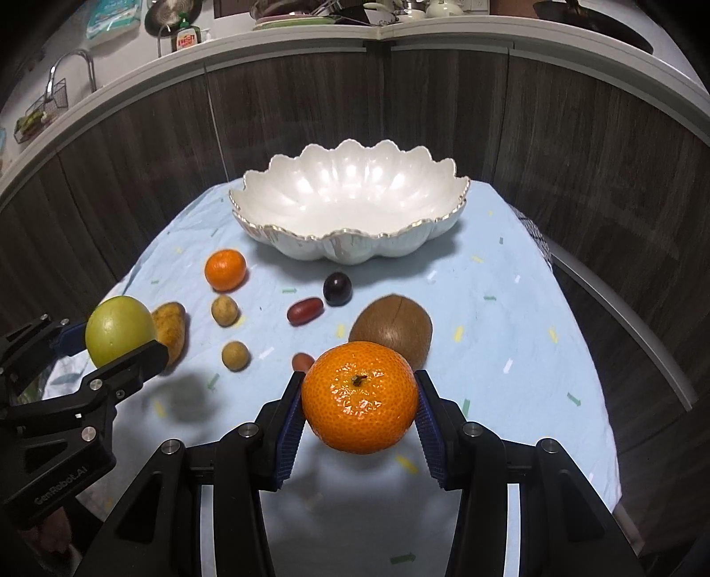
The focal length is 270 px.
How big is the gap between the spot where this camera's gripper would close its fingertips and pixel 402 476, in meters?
0.074

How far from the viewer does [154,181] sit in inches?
17.53

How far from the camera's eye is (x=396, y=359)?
0.338 ft

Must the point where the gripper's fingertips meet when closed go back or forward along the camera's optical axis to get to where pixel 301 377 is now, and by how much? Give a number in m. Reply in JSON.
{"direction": "back", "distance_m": 0.018}

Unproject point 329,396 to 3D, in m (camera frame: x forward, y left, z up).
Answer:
(0.092, 0.011, -0.031)

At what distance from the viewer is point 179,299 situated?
25.8 centimetres

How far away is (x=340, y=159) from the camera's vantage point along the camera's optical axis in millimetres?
395

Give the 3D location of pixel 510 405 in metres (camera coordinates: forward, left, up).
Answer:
(0.170, -0.109, -0.072)

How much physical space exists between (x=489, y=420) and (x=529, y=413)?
3.4cm

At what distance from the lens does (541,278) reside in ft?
0.830

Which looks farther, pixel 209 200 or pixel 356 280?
pixel 209 200

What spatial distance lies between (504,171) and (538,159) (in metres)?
0.083

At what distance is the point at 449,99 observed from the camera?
1.391 feet

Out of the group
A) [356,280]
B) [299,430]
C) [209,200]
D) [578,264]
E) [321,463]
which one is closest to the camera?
[299,430]

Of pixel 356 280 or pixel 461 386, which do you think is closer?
pixel 461 386

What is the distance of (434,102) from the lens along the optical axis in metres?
0.460

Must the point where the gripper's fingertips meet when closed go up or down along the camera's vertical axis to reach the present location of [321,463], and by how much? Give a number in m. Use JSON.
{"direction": "down", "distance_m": 0.063}

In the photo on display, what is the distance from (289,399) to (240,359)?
0.393 feet

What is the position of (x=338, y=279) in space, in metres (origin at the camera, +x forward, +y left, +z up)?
(0.238, 0.019, 0.024)

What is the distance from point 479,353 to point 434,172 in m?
0.261

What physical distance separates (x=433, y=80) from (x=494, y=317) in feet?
1.763

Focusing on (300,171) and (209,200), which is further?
(209,200)

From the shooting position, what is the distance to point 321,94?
514 mm

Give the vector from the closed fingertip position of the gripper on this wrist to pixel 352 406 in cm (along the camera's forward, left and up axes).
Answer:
(-4.1, 0.4, 0.3)

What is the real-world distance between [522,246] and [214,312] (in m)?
0.349

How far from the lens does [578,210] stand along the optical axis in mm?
315

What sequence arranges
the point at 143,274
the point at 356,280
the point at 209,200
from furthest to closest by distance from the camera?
the point at 209,200, the point at 143,274, the point at 356,280
